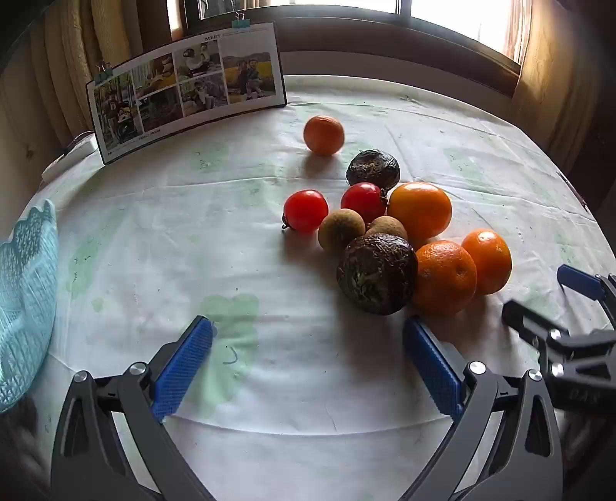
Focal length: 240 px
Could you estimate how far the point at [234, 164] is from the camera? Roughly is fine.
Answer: Depth: 0.20 m.
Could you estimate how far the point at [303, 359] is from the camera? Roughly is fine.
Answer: Depth: 0.10 m.
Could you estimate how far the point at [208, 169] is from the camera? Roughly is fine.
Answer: Depth: 0.20 m.
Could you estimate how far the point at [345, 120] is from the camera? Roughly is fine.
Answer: Depth: 0.26 m.
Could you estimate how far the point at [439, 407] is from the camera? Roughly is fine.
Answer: Depth: 0.06 m.
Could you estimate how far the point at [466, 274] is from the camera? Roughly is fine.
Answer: Depth: 0.09 m.
